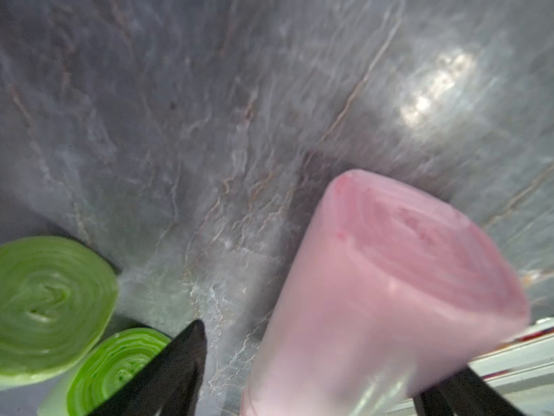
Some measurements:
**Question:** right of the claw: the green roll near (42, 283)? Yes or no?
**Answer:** no

